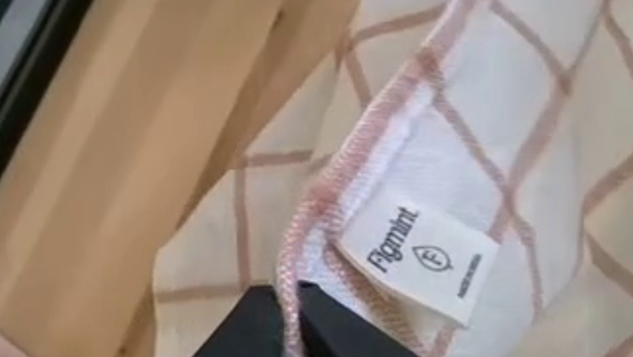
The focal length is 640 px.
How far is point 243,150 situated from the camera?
343 millimetres

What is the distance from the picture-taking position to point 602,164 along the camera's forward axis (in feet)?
0.830

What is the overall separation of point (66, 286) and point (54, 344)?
1.29 inches

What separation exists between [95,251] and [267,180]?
11.1cm

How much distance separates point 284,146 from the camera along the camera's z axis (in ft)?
1.082

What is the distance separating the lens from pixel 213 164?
1.140 feet

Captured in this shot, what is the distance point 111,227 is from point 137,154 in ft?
0.150

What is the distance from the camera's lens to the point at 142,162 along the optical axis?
0.361 metres

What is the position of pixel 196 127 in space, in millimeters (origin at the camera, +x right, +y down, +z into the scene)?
(-69, -29, 360)

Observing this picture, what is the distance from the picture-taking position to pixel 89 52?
0.405m

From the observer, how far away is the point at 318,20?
36.3 cm

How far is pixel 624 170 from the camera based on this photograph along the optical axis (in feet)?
0.828

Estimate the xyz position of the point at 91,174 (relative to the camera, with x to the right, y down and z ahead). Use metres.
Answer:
(-0.135, -0.003, 0.368)

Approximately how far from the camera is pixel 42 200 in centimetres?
37.1

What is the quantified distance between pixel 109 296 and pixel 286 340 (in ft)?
0.891

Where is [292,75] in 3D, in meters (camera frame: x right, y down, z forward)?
(-0.014, -0.056, 0.355)

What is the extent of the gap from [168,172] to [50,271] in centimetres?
9.1
